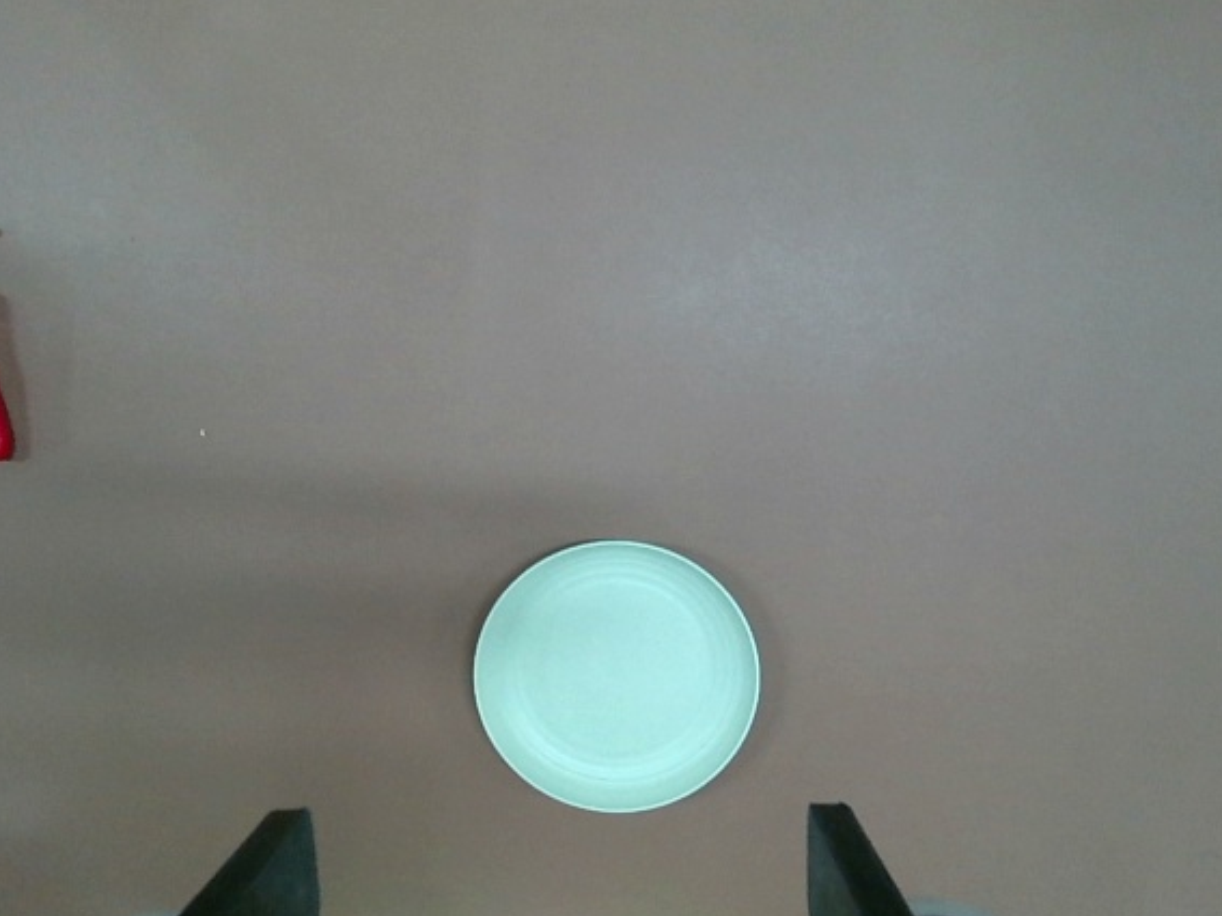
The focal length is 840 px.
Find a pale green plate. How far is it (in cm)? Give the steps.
Pixel: (615, 664)
Edges: (475, 676), (757, 676)
Size in the image = 757 − 475 = 282 px
Actual size ≈ 22.1 cm
Distance = focal length × actual size / size in the image = 840 × 22.1 / 282 = 65.8 cm
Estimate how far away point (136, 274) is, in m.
0.628
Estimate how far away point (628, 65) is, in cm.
58.9
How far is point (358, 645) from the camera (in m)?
0.675
